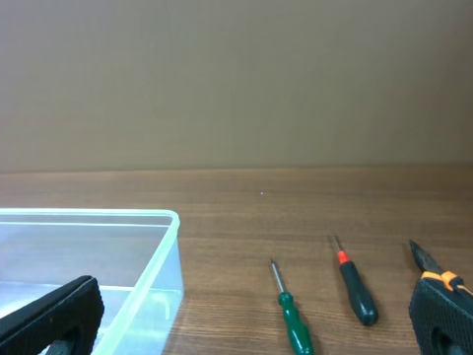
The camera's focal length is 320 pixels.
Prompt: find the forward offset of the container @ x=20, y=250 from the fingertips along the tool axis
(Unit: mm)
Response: 211 mm or so.

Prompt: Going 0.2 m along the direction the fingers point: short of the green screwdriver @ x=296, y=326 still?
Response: No

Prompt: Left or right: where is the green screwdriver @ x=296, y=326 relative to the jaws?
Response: Right for the green screwdriver @ x=296, y=326.

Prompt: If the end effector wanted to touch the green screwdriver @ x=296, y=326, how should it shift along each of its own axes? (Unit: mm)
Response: It's 34 mm to the right, 168 mm down and 130 mm forward in the gripper's frame.

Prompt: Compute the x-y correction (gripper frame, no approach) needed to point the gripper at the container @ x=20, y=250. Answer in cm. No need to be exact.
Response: Aligning the claw with the container @ x=20, y=250 in gripper coordinates takes 26 cm to the left and 15 cm down.

